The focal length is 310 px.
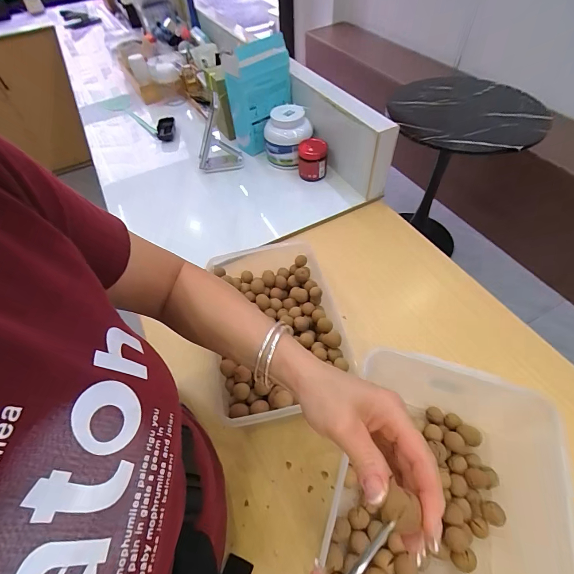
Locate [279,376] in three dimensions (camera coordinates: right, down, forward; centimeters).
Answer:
(-0.7, 7.9, 27.5)

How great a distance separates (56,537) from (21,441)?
0.048 m

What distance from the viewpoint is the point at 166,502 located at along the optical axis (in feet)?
0.660

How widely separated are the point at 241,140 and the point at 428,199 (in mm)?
1155

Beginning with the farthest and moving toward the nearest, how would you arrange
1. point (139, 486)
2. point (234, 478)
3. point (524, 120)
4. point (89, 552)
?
point (524, 120), point (234, 478), point (139, 486), point (89, 552)

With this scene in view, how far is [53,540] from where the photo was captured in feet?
0.476

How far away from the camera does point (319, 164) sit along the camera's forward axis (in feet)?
2.429

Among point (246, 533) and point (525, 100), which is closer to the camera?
point (246, 533)

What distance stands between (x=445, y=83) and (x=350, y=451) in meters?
1.475

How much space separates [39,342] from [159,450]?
0.326 feet

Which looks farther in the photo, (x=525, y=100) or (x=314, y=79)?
(x=525, y=100)

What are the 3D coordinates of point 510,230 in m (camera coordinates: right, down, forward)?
(1.207, -0.305, 1.677)

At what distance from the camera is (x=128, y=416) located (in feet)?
0.628

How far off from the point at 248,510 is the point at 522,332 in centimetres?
51.1

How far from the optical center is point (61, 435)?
161 mm

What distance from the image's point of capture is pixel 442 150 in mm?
1064

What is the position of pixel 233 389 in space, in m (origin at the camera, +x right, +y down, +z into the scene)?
(-0.073, 0.140, 0.423)

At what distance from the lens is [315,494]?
0.415 m

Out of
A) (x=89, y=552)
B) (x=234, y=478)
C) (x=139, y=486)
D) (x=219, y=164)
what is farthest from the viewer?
(x=219, y=164)

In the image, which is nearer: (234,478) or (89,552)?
(89,552)

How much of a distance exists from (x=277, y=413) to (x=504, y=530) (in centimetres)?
30.9

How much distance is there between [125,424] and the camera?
18.8cm

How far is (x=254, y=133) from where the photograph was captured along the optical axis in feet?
2.618
